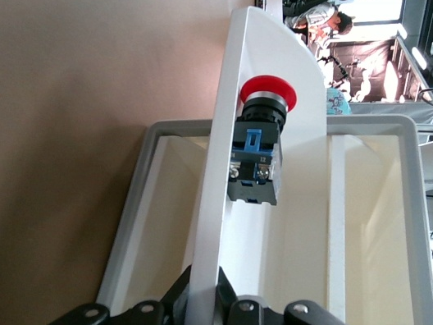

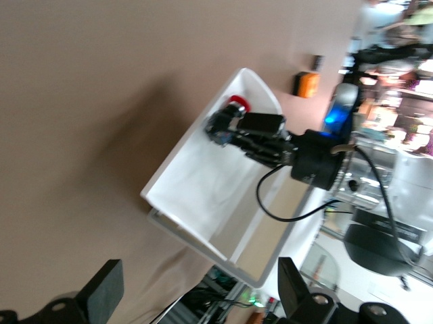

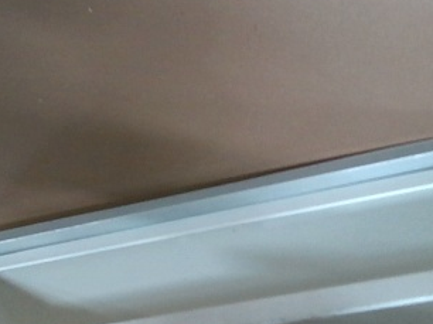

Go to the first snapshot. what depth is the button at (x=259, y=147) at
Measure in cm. Relative to the camera, the button at (x=259, y=147) sits at a depth of 20.1 centimeters.
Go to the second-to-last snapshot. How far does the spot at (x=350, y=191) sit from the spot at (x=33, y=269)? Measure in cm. A straight line from the spot at (x=33, y=269) to the spot at (x=350, y=191) would be 48.4 centimeters long.
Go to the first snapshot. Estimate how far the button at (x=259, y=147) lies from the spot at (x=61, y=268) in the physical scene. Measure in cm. The button at (x=259, y=147) lies at a distance from the spot at (x=61, y=268) of about 19.7 centimeters.
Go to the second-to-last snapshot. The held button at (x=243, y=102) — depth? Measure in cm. The held button at (x=243, y=102) appears at a camera distance of 41.1 centimeters.
